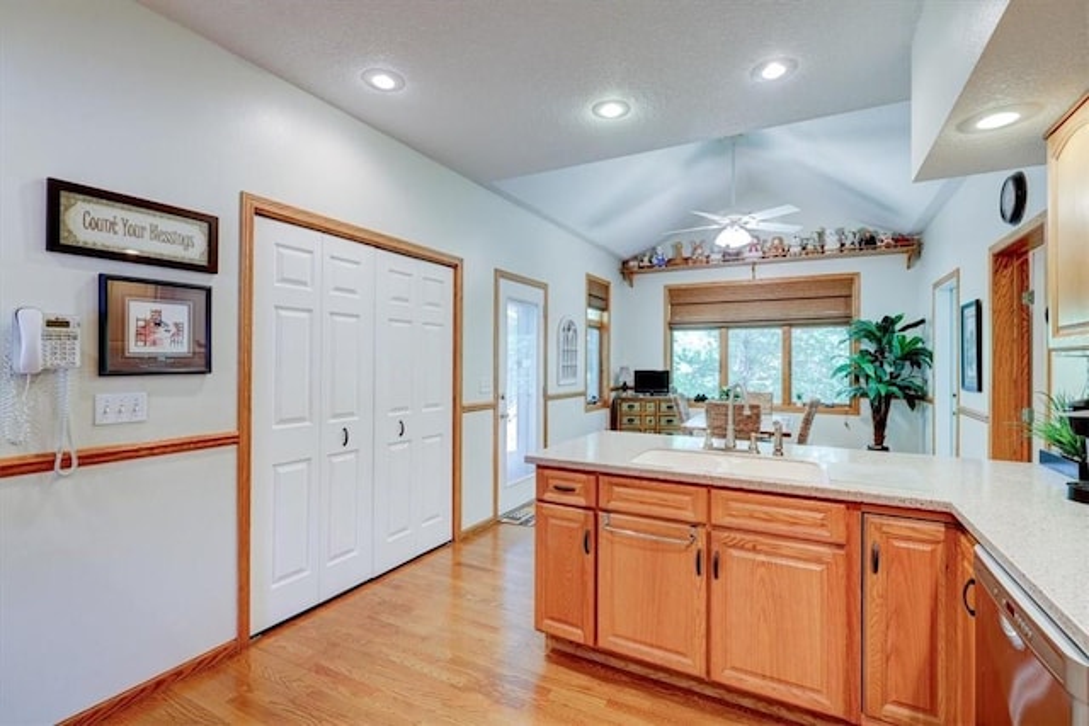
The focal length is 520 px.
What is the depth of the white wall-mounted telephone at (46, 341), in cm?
169.5
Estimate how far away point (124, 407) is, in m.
1.95
